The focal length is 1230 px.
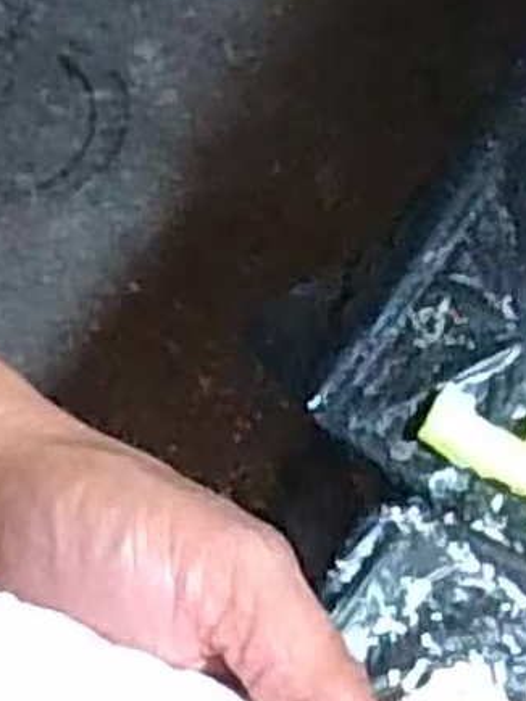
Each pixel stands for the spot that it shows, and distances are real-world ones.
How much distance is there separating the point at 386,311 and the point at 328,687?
1.179 feet

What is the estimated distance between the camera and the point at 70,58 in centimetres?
149.9

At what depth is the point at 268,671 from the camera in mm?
260

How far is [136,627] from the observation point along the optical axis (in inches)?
10.19

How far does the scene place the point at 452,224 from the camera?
630 mm

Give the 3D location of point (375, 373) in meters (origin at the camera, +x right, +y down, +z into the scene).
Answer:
(0.055, 0.011, 0.597)

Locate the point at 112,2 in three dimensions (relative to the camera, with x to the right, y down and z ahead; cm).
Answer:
(-18.4, -42.5, 152.3)

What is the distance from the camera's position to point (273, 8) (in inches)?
61.48

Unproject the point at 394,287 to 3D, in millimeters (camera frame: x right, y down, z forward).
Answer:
(66, -31, 617)

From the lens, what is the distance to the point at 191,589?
0.259 metres

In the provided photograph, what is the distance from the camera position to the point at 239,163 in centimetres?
147.1

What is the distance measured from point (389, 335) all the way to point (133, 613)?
0.361 metres

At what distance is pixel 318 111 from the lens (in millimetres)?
1476

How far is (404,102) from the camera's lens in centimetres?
147.8

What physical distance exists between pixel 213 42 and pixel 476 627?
111.6 centimetres

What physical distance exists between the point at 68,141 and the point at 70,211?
0.085 meters

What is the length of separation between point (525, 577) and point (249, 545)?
0.325 m
